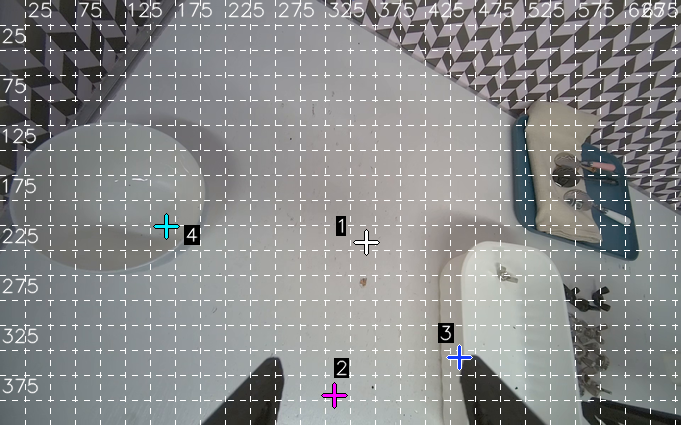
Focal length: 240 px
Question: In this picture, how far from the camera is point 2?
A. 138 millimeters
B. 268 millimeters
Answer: B

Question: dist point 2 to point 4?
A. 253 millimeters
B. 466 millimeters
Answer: A

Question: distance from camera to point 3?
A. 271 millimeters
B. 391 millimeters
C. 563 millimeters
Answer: A

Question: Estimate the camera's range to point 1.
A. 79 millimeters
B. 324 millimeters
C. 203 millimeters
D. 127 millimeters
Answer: B

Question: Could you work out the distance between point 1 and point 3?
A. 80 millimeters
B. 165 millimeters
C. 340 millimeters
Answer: B

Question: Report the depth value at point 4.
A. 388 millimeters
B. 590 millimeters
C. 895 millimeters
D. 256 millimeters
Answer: D

